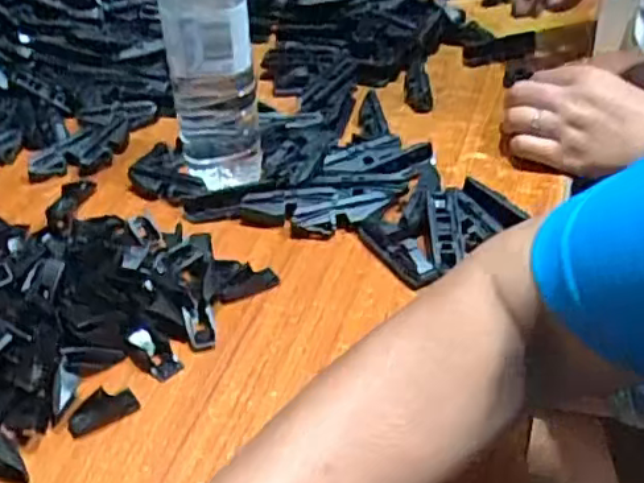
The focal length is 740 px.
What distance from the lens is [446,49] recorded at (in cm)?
79.0

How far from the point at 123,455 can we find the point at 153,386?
0.05 metres

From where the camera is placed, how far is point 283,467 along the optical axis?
11.50 inches

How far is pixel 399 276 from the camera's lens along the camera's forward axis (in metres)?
0.52

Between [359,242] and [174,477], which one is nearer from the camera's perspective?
[174,477]

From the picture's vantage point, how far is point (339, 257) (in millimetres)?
538

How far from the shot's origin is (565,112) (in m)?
0.60

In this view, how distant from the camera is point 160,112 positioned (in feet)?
2.28

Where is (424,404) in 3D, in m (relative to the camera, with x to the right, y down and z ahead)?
(0.041, 0.067, 0.304)

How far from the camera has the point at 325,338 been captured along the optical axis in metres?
0.48

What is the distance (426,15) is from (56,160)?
0.41 metres

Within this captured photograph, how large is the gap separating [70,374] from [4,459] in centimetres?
6.5

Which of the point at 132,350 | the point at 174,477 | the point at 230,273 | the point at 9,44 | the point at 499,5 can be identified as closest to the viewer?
the point at 174,477

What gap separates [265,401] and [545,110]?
1.105 ft

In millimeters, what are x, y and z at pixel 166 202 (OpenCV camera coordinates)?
(-125, -31, 594)

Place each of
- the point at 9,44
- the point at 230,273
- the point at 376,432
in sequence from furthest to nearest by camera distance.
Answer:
the point at 9,44
the point at 230,273
the point at 376,432

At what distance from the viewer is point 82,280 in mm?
479

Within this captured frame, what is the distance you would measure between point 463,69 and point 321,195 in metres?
0.28

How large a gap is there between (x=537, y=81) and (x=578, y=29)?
228mm

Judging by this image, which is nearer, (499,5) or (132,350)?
(132,350)

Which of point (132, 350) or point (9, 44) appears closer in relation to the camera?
point (132, 350)

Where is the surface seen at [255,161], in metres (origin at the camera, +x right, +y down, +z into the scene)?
(-0.055, -0.065, 0.613)

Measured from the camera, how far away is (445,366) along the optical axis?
30.9 cm
